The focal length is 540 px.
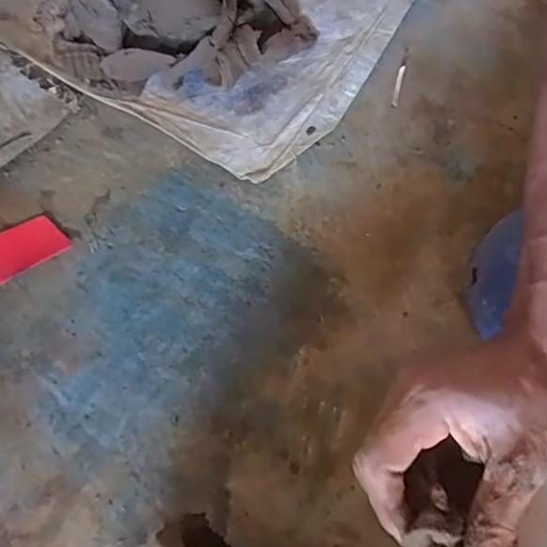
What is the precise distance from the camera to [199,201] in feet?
1.73

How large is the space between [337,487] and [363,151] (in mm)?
298

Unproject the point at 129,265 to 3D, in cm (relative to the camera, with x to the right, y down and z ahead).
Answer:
(-12.8, -1.0, 51.2)

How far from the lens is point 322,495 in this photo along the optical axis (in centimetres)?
43.7

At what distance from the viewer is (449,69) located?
550 mm

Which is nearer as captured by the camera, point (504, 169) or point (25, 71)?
point (504, 169)

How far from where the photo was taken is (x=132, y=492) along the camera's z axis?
17.75 inches

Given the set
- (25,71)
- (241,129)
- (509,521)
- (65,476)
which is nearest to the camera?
(509,521)

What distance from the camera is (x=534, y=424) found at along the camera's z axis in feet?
0.92

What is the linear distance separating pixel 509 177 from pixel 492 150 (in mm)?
34

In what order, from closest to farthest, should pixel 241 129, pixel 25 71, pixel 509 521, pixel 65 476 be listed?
1. pixel 509 521
2. pixel 65 476
3. pixel 241 129
4. pixel 25 71

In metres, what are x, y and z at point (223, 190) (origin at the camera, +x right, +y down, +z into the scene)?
(-0.047, -0.082, 0.527)

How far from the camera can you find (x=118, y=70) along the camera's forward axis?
544mm

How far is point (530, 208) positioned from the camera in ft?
1.14

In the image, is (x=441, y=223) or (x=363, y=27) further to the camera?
(x=363, y=27)

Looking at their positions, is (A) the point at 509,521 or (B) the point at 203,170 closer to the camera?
(A) the point at 509,521

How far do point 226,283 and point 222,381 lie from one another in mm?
84

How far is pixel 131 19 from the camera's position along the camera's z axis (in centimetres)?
54.3

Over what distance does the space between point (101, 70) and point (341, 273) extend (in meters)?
0.32

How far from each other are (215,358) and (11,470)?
16.9cm

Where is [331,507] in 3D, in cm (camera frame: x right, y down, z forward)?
(4.6, 17.4, 43.4)

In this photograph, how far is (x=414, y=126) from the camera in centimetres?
52.9

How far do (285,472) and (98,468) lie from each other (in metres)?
0.14
